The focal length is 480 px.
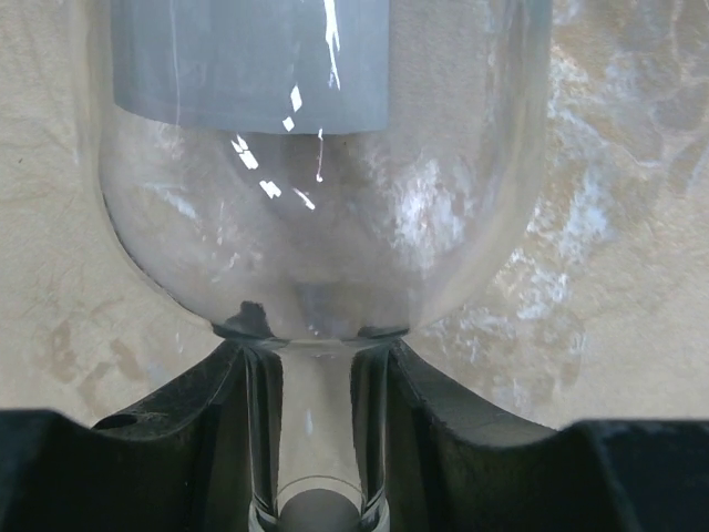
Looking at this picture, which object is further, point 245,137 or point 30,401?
point 30,401

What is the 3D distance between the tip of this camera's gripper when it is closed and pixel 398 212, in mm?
58

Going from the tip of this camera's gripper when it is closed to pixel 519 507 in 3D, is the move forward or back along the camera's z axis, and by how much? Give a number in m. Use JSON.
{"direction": "back", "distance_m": 0.099}

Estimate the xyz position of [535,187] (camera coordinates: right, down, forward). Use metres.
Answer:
(0.062, -0.027, 0.170)

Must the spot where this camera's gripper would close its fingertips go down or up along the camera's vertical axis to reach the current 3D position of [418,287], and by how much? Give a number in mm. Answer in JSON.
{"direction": "up", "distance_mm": 20}

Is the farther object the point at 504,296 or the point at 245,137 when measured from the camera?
the point at 504,296

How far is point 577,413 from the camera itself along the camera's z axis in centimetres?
19.5

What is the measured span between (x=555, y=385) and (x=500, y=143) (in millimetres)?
96

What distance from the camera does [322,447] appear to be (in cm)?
19.1

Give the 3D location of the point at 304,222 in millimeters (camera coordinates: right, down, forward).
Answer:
(-18, -15, 168)

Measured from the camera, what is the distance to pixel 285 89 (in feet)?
0.510

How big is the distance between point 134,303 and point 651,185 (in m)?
0.190

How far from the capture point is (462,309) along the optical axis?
0.594ft

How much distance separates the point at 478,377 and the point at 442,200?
0.071 meters

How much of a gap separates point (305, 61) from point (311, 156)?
0.030m

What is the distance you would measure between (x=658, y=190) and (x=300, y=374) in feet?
0.467

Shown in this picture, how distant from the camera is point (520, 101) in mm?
162

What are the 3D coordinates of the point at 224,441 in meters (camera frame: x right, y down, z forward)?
(-0.022, 0.030, 0.079)

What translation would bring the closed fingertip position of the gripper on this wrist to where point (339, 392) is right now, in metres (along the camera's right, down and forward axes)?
(0.006, 0.020, 0.037)

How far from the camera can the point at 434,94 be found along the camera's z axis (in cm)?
16.0

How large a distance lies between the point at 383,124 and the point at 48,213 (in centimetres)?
12.4

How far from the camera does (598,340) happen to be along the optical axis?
186 millimetres

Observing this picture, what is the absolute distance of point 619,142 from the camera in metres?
0.167

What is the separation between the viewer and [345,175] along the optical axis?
165 mm

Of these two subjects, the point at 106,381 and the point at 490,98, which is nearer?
the point at 490,98
